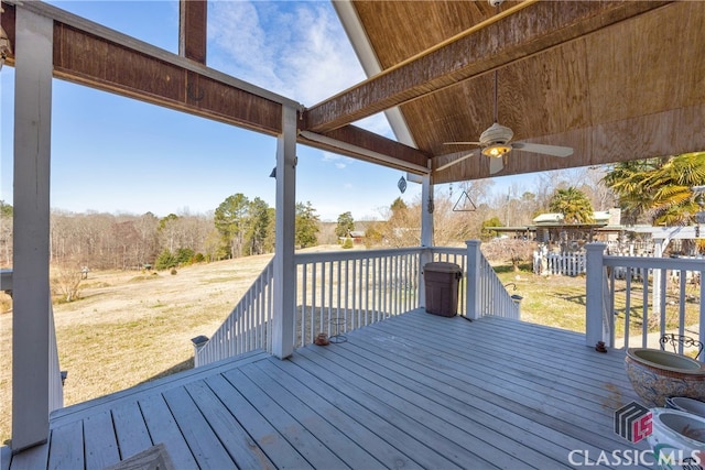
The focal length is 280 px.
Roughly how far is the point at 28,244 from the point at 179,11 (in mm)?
1912

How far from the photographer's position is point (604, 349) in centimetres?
294

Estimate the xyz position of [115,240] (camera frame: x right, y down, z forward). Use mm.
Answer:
(-6882, 160, 7973)

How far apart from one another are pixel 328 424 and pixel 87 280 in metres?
9.32

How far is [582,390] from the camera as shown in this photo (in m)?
2.23

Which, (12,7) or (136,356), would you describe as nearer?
(12,7)

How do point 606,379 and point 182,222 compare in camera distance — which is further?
point 182,222

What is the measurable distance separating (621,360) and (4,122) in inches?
206

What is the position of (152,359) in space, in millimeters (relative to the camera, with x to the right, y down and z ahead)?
(-3899, 2427, 5363)

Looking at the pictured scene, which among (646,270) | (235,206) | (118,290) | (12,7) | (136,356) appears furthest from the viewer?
(235,206)

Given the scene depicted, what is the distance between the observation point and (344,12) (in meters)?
3.49

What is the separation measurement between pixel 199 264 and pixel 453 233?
382 inches

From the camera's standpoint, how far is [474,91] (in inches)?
139

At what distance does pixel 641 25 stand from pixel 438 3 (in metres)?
1.91

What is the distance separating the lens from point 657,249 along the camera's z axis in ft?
19.5

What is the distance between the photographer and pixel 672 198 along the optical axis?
292 inches

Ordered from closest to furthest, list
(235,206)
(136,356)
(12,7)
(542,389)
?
(12,7) → (542,389) → (136,356) → (235,206)

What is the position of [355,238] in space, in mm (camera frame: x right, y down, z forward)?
(117, 140, 11641)

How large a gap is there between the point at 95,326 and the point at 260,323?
5.98m

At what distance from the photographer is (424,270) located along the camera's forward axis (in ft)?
14.0

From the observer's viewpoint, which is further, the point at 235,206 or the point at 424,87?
the point at 235,206

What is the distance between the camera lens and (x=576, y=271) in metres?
10.5

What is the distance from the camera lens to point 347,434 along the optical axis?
175cm
